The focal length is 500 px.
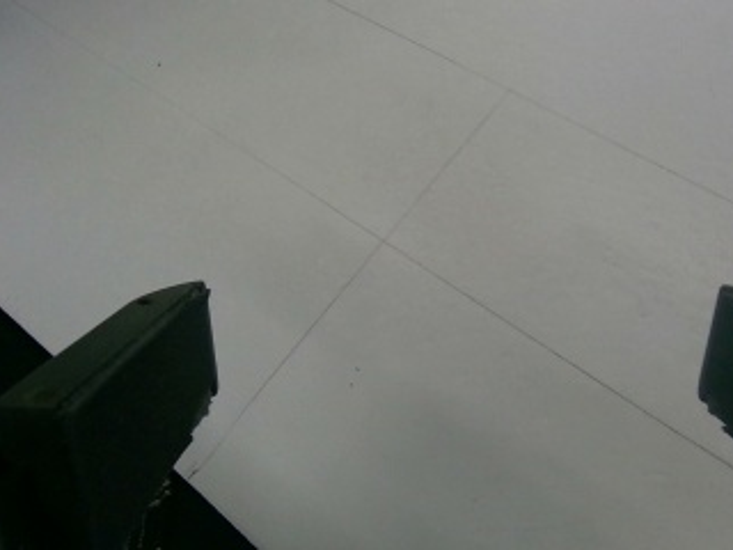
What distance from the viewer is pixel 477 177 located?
0.670 ft

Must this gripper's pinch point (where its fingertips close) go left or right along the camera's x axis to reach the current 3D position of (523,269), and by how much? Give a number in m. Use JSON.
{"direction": "right", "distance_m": 0.042}

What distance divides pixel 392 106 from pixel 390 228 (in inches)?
2.43

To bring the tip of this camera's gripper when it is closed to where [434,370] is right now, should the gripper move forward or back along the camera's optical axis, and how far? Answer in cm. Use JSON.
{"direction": "forward", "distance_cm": 6.5}

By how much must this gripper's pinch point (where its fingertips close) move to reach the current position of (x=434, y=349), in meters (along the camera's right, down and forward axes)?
(0.006, 0.021, 0.068)

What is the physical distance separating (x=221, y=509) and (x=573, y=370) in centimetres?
12.9

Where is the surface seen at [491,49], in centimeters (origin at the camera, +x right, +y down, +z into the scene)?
(5.9, -10.6, 23.0)

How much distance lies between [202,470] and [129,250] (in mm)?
94

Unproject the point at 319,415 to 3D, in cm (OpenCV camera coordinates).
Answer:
(-1.6, 4.9, 17.6)

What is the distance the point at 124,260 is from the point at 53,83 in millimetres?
111

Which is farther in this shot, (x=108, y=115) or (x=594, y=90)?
(x=108, y=115)

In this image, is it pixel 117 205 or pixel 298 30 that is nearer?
pixel 117 205

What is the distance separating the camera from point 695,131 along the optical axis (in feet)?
0.65

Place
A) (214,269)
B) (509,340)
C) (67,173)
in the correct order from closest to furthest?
1. (509,340)
2. (214,269)
3. (67,173)

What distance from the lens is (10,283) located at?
0.21 metres

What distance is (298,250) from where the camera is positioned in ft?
0.66

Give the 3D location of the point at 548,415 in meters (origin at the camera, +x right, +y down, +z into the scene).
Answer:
(0.062, 0.048, 0.165)

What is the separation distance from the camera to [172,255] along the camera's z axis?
208 mm

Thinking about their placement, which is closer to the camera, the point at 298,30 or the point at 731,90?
the point at 731,90

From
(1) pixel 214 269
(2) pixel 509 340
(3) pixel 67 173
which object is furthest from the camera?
(3) pixel 67 173

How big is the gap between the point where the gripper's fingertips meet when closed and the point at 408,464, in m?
0.08

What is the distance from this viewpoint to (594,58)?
0.22 metres

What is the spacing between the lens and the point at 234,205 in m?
0.21

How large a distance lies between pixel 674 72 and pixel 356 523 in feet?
0.75

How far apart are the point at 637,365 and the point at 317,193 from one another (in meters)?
0.14

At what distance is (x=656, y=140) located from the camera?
20.0 cm

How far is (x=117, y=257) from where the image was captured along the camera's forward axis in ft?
0.69
